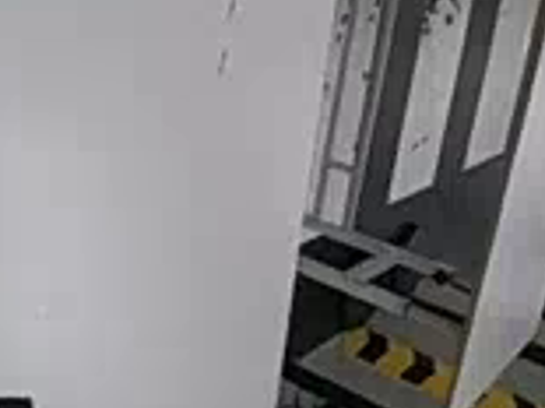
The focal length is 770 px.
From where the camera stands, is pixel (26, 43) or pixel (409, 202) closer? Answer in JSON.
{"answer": "pixel (26, 43)"}
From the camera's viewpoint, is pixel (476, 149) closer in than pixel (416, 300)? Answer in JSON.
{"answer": false}
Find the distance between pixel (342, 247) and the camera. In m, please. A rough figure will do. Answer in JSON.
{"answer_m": 2.5}
